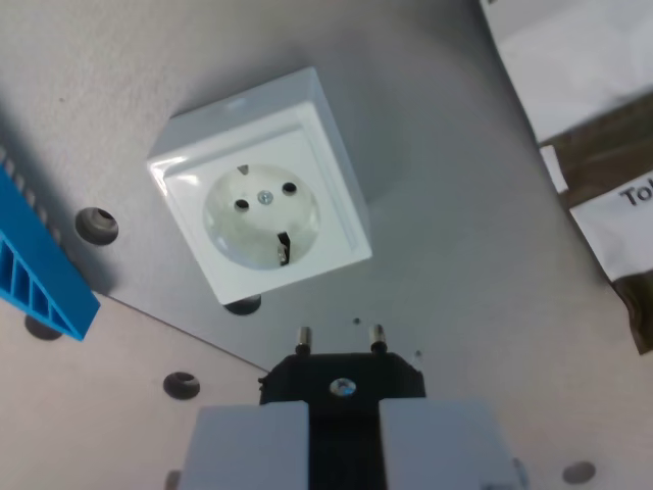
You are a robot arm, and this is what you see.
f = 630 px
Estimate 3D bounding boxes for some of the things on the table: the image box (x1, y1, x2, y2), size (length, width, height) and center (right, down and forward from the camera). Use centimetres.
white power socket: [148, 68, 371, 304]; [6.1, 6.0, 5.0]; [-2.1, -2.3, 23.3] cm

